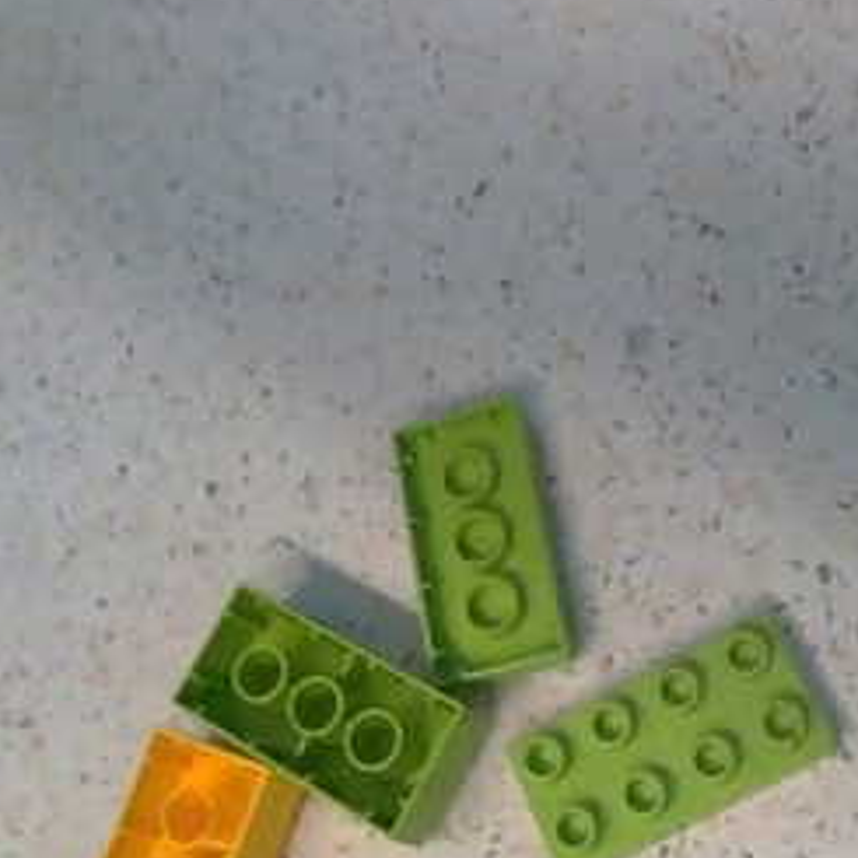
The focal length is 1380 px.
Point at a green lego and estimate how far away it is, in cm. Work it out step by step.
Position in the image: (705, 726)
Edge pixels: (533, 815), (802, 680)
Size in pixels = √((802 - 533)² + (815 - 680)²) = 301 px
Physical size ≈ 6.3 cm
Depth = focal length · physical size / size in pixels = 1380 · 6.3 / 301 = 28.9 cm
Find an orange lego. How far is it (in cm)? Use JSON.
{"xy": [194, 856], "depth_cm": 30.1}
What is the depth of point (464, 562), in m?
0.312
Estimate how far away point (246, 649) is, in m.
0.320
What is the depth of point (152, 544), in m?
0.353
